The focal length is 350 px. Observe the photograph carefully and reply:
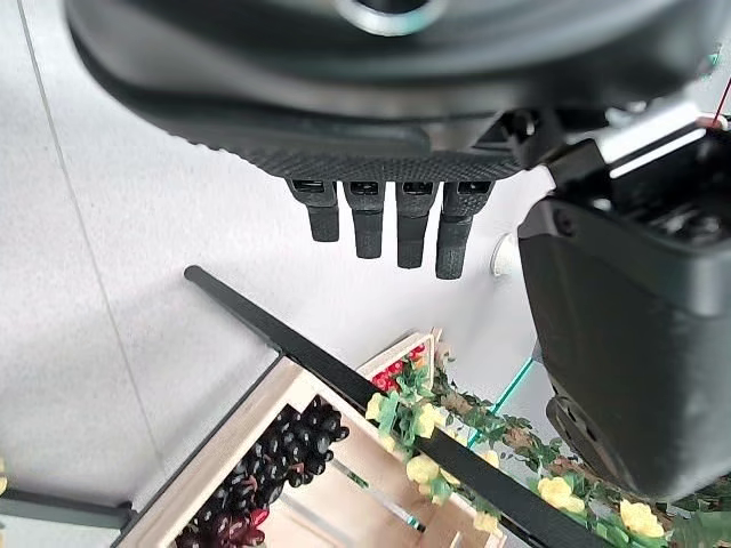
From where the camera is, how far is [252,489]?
1.238 ft

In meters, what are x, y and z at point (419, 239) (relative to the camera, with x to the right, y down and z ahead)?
(0.017, -0.022, 0.170)

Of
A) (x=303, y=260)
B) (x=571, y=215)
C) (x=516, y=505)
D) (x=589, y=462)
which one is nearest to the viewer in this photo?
(x=571, y=215)

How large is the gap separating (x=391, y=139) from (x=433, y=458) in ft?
1.102

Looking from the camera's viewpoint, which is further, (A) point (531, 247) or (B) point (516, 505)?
(B) point (516, 505)

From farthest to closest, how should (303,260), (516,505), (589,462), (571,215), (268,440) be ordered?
1. (303,260)
2. (268,440)
3. (516,505)
4. (589,462)
5. (571,215)

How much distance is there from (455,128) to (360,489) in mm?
517

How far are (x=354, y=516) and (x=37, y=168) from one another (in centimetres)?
60.4

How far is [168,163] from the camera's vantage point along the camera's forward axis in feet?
1.754

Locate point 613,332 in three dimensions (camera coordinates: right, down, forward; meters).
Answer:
(0.039, 0.008, 0.060)

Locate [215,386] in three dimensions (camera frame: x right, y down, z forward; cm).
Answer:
(-35.6, 21.5, 73.3)

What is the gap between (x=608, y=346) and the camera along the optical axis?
0.062 metres

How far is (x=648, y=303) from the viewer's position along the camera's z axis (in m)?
0.052

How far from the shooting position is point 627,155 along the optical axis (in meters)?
0.053

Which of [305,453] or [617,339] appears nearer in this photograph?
[617,339]

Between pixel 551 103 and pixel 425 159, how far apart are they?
2.8cm

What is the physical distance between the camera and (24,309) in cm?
46.8

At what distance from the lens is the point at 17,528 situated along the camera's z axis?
0.517 m

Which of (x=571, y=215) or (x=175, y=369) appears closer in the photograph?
(x=571, y=215)

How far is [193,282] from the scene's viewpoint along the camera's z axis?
59.5cm

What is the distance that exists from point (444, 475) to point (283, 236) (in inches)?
21.71

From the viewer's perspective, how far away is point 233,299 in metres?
0.539

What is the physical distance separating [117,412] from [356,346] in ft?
1.970
